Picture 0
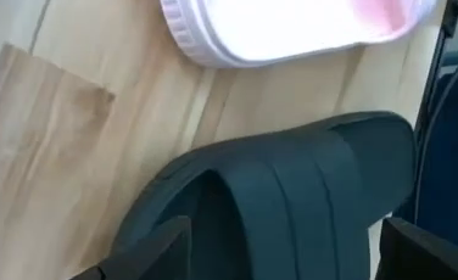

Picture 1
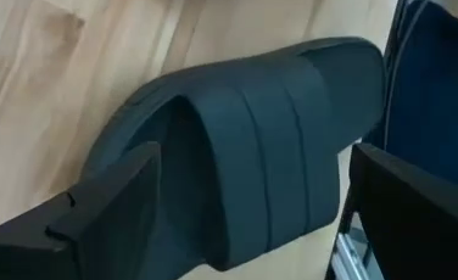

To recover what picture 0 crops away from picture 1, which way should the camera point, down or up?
Down.
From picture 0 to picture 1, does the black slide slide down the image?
No.
